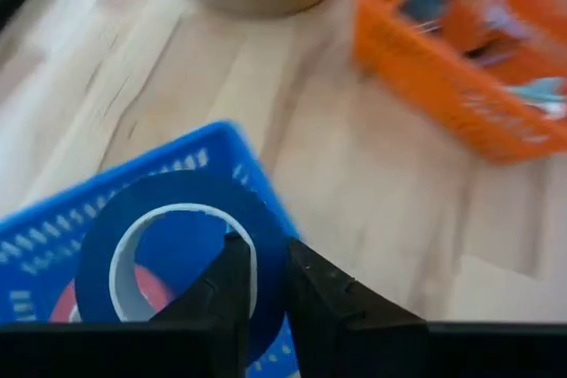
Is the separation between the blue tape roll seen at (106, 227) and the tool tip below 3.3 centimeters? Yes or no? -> no
